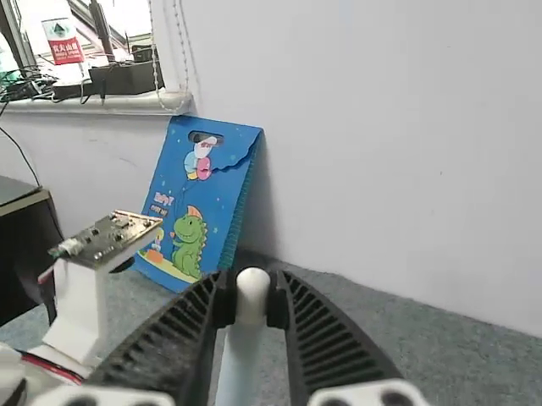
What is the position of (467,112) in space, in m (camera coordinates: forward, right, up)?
(0.382, 0.188, 0.091)

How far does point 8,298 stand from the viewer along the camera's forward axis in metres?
1.20

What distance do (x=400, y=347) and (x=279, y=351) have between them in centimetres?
13.7

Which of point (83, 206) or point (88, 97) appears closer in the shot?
point (88, 97)

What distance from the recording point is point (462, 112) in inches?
15.12

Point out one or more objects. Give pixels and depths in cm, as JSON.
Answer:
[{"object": "blue bag", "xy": [204, 204], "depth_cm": 55.7}]

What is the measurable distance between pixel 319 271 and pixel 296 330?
0.49 meters

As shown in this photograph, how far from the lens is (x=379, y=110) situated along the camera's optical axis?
43.1 centimetres

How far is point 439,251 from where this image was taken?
0.46 m

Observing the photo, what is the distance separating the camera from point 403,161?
438 millimetres

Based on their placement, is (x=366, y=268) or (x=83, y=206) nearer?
(x=366, y=268)

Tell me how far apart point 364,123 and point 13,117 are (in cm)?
96.4

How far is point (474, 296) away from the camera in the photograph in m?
0.46

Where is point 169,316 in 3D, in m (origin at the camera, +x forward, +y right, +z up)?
(0.098, -0.028, -0.029)

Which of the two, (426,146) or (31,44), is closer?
(426,146)

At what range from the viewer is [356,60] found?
1.396 ft

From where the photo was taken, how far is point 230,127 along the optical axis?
0.56 metres

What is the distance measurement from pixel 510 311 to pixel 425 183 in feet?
0.58
